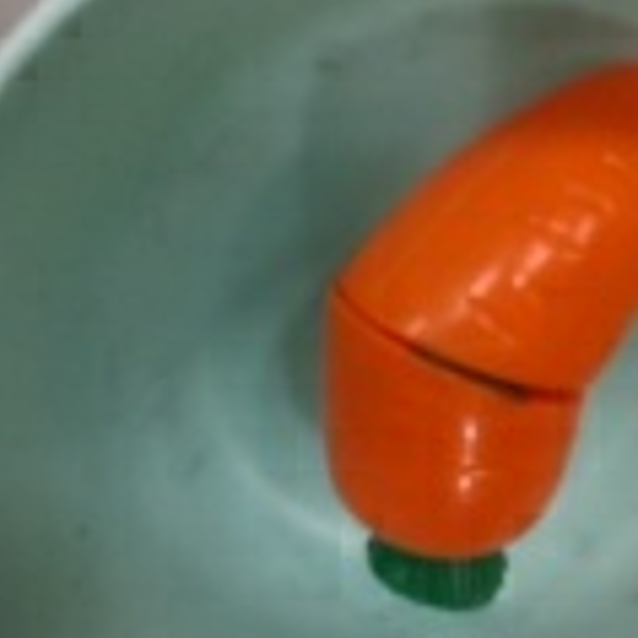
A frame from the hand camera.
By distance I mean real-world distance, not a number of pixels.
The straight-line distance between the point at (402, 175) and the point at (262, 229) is 0.8 in.
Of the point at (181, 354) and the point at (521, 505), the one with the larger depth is the point at (181, 354).
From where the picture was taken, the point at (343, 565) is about 5.4 in away.
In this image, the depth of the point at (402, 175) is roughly 4.5 in.
